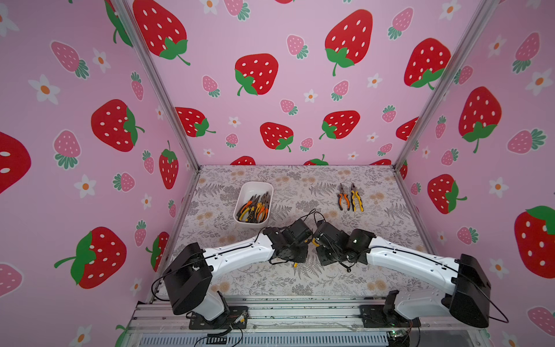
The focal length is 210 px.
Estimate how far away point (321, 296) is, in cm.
81.3
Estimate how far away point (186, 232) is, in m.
0.97
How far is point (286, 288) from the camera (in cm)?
82.2
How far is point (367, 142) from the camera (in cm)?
114.8
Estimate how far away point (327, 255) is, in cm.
69.3
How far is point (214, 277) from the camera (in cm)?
44.7
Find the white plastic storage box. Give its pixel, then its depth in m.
(247, 190), 1.079 m
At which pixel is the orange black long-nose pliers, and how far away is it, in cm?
(342, 194), 109.4 cm
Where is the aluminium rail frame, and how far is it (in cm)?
(318, 322), 74.6 cm
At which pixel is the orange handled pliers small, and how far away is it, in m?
(264, 207), 1.018 m
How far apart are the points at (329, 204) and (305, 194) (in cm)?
13.9
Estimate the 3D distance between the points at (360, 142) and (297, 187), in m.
0.42
